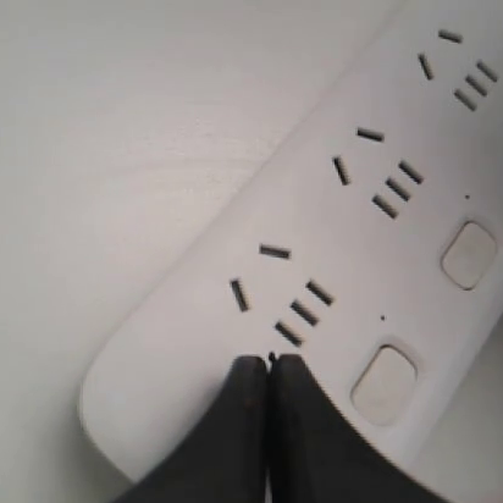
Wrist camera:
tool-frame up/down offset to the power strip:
0.3 cm up.
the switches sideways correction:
2.7 cm to the right.
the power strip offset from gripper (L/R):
2.0 cm to the left.
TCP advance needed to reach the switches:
2.4 cm.
